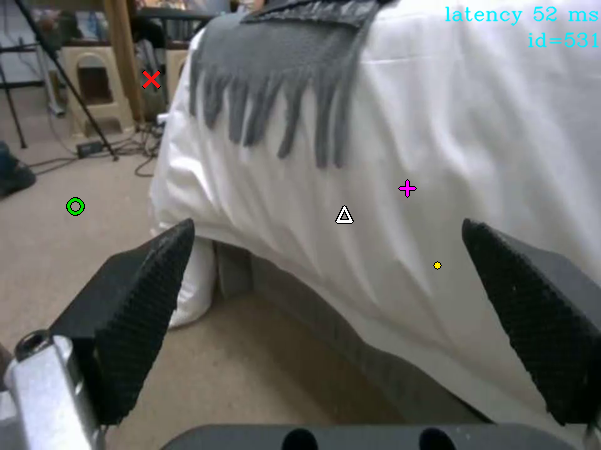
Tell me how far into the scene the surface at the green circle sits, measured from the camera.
1221 mm

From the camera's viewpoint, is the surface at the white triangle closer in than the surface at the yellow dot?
no

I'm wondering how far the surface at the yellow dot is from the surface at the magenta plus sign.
58 mm

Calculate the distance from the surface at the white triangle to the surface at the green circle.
1300 mm

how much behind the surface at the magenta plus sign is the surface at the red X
1943 mm

